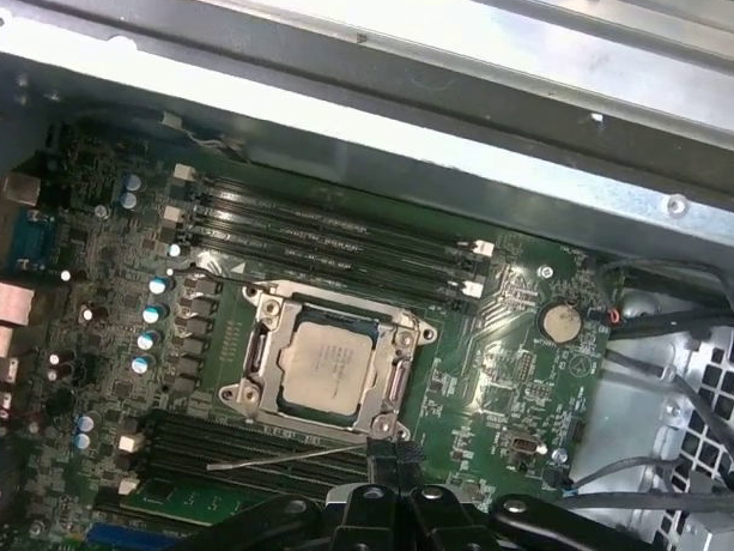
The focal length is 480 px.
Taking depth into account, the chip seen at (326, 367) and the surface at (399, 431) are 0.056 metres apart.
Of the surface at (327, 103) and the chip seen at (326, 367), the more remote from the camera is the chip seen at (326, 367).
The z-distance from the camera to the surface at (355, 66) is 0.094 metres.
Measured from the camera, the surface at (218, 255) is 0.245 metres away.
The Euclidean distance from the surface at (355, 66) to the surface at (116, 530) measures 0.270 metres.
The segment joining the surface at (580, 48) and the surface at (626, 77) has a length of 0.032 metres.
